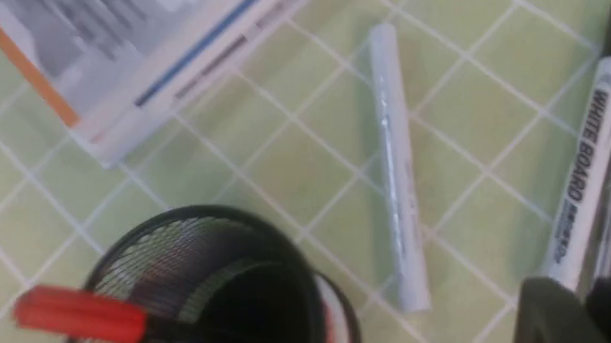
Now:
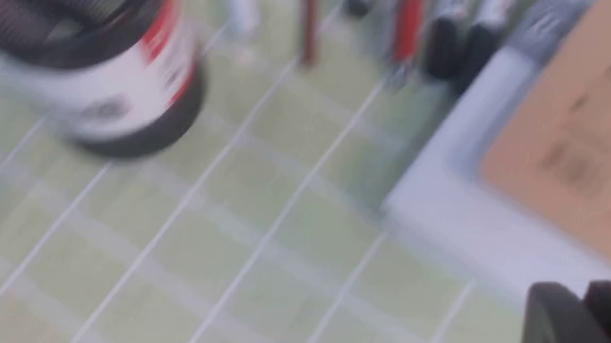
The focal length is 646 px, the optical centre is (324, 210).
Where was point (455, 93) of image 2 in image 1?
out of view
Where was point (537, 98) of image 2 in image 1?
out of view
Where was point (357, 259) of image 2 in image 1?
out of view
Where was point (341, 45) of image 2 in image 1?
hidden
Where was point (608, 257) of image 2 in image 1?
out of view
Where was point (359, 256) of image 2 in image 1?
out of view
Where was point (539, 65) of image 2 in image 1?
out of view
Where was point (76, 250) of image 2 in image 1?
out of view
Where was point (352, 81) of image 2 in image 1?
out of view
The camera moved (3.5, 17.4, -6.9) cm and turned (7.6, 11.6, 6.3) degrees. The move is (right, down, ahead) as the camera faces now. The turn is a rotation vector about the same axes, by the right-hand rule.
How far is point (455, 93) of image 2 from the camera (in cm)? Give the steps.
Same point in image 1: out of view, so can't triangulate
Depth: about 34.3 cm
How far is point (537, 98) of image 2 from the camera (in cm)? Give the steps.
Same point in image 1: out of view, so can't triangulate
Depth: about 30.6 cm
